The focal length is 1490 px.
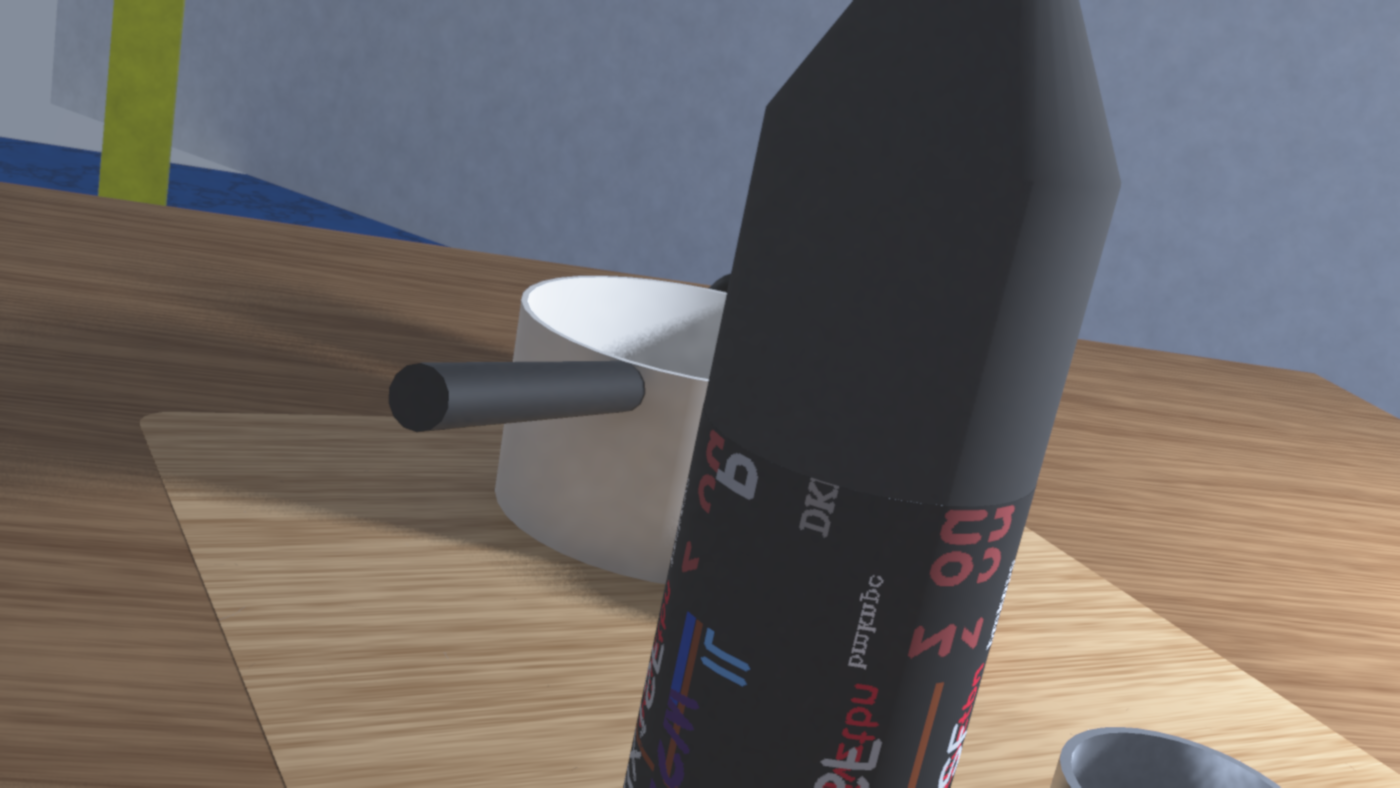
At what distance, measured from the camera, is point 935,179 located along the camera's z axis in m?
0.323

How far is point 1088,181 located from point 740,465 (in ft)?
0.342

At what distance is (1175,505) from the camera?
90.4 centimetres

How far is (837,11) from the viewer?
3.679m

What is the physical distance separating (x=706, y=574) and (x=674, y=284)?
418mm

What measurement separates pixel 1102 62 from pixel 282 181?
266.2cm

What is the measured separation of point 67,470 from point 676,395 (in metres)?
0.265

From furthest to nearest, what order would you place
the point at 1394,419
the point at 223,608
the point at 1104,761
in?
the point at 1394,419 → the point at 223,608 → the point at 1104,761

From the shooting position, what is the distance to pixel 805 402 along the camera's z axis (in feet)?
1.129

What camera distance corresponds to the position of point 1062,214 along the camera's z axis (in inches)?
13.04

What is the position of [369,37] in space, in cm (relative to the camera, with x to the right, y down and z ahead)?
(-99.9, -107.8, 449.2)

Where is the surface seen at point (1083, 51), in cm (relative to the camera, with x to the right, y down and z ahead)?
(8.8, -7.9, 34.1)

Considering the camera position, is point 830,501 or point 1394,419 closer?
point 830,501

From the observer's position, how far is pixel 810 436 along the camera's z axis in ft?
1.132

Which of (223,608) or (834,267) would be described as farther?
(223,608)

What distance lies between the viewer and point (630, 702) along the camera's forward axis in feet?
1.787

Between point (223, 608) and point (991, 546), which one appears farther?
point (223, 608)

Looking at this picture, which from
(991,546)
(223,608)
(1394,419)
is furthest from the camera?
(1394,419)

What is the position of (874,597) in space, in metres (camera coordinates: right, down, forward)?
(0.041, 0.048, 0.351)

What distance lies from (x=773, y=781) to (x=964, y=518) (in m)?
0.082

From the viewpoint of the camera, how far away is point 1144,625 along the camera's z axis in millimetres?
712

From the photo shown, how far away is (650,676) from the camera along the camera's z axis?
1.306 ft

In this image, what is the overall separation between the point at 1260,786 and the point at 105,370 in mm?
592
